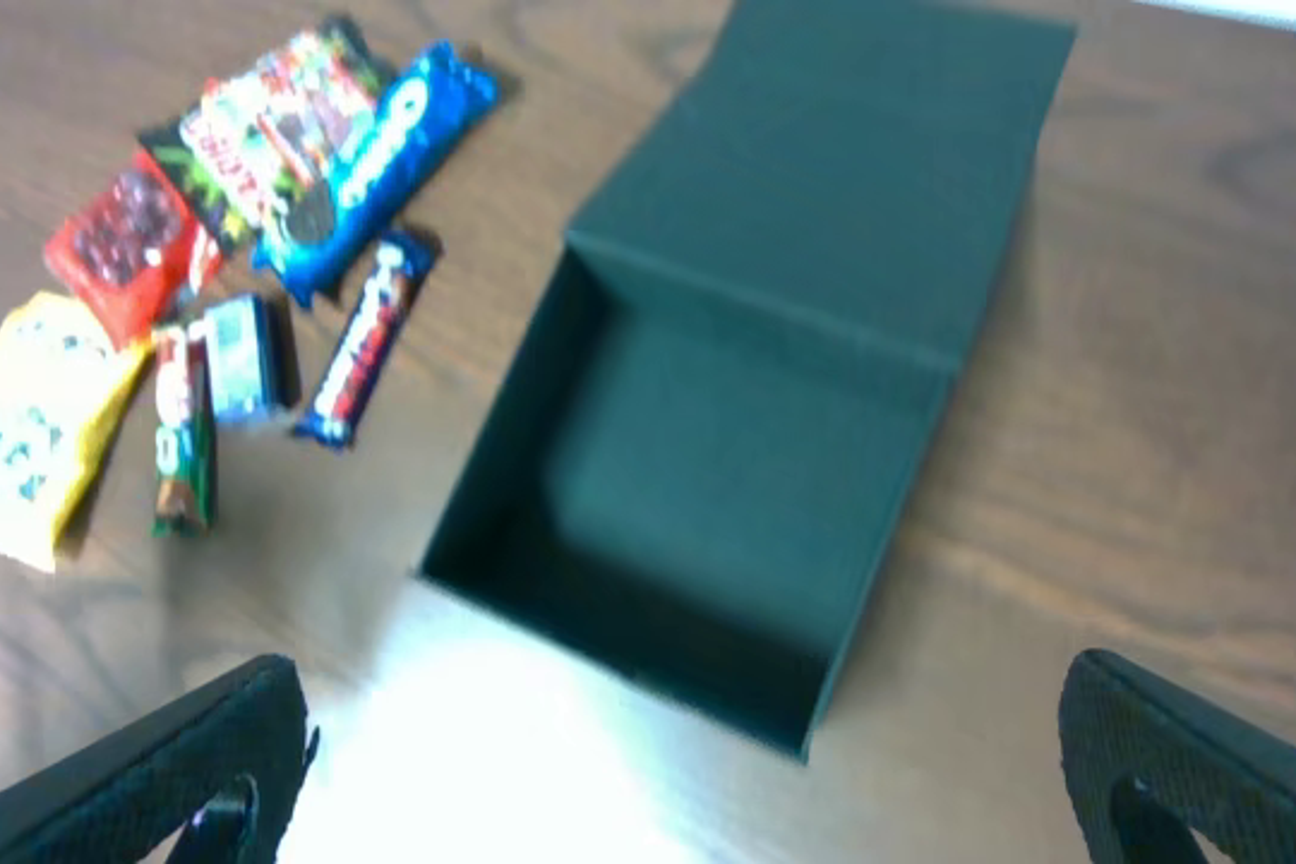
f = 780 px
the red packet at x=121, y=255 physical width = 9.3 centimetres
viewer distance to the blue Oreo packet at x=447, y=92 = 47.4 centimetres
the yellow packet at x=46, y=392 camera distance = 49.8 centimetres
